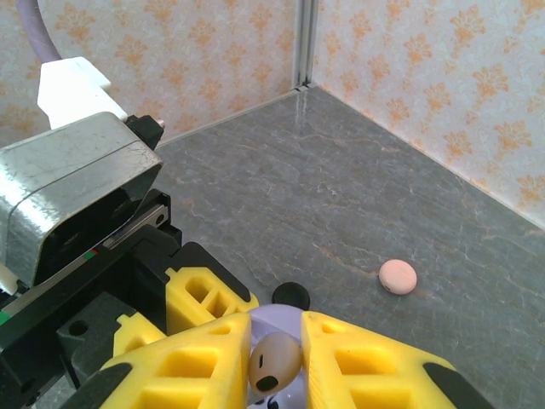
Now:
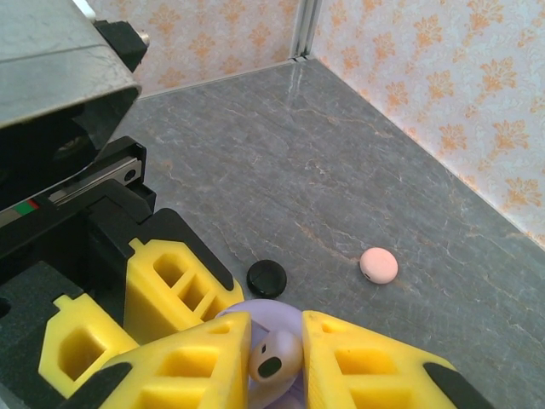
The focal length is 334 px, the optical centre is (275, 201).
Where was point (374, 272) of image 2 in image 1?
[393, 283]
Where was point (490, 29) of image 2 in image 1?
[475, 40]
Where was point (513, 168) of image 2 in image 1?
[522, 166]
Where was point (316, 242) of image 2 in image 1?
[335, 260]
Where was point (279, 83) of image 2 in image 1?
[285, 114]
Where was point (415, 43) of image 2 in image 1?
[408, 61]
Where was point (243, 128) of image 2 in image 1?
[256, 160]
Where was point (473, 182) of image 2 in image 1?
[485, 185]
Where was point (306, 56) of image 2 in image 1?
[307, 85]
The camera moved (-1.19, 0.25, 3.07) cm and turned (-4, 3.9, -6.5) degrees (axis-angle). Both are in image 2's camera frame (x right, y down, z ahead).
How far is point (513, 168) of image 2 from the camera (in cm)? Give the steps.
Same point in image 1: (522, 166)
Lens distortion: small
Corrected for the turn = (522, 166) rotated by (4, -3.9, 6.5) degrees = (493, 170)
Parallax in x = 493 - 513 = -20 px
Pixels from centre = 493 - 275 = 218 px
Depth = (focal length * move right - pixels from centre * move ahead) / parallax = (334 * (-1.19) - 218 * 3.07) / (-20) = (-397.46 - 669.26) / (-20) = -1066.72 / (-20) = 53.3 cm
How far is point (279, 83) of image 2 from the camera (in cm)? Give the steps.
Same point in image 1: (285, 114)
Lens distortion: small
Corrected for the turn = (285, 114) rotated by (4, -3.9, 6.5) degrees = (274, 89)
Parallax in y = 89 - 83 = 6 px, too small to triangulate
Depth: about 69.8 cm
